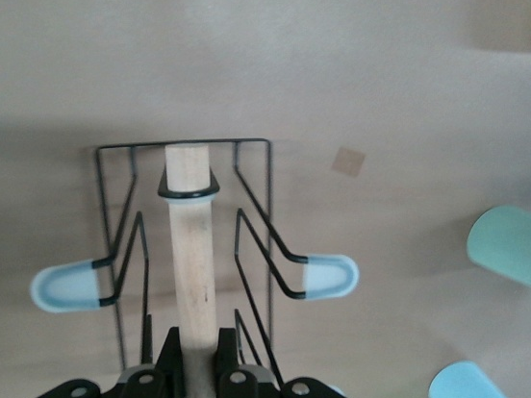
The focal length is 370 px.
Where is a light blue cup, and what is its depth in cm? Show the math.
Position in the image: (499, 236)
Edge pixels: (498, 207), (498, 273)
Apparent span = 273 - 207 = 66 px
True span ≈ 7.1 cm
Depth = focal length × true span / apparent span = 370 × 7.1 / 66 = 39.8 cm
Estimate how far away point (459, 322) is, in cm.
44.9
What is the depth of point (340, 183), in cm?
35.6
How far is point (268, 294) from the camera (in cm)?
38.1
